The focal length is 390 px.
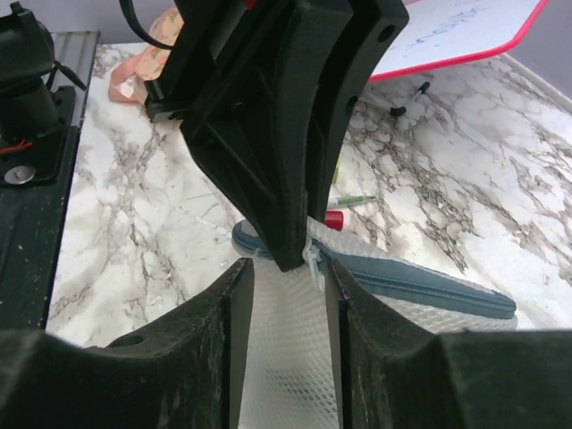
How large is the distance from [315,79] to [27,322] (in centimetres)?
32.2

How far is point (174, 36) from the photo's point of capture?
0.62 m

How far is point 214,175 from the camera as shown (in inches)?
7.35

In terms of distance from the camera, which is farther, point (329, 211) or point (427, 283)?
point (329, 211)

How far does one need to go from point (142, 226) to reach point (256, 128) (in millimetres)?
275

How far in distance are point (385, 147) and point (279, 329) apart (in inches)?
14.51

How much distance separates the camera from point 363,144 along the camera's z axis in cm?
50.2

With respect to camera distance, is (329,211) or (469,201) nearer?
(329,211)

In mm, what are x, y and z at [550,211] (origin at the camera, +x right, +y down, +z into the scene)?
(306, -4, 431)

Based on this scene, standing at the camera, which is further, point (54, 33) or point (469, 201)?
point (54, 33)

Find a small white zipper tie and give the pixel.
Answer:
[315,259]

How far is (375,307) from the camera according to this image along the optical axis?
3.69 inches

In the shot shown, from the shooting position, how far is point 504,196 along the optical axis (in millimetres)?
445

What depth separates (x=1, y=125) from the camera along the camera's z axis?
45.7 cm

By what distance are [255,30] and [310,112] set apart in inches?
1.43

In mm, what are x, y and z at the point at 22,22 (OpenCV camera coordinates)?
(-259, -189, 392)

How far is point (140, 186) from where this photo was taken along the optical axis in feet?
1.44

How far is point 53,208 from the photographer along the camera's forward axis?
16.28 inches
